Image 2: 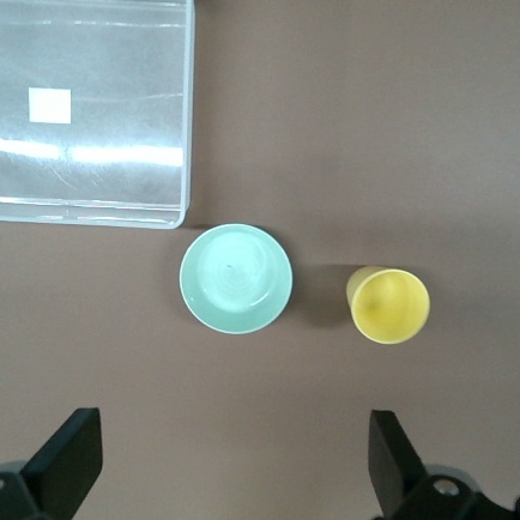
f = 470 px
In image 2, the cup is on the right.
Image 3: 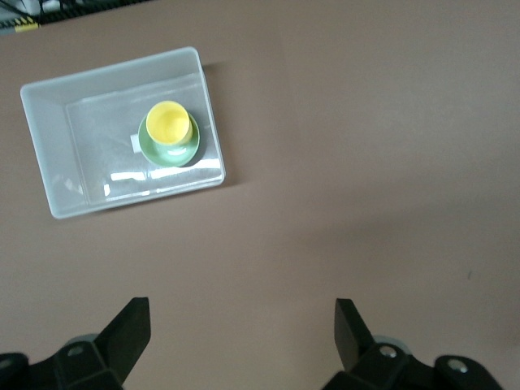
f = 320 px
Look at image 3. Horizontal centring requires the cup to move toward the right.
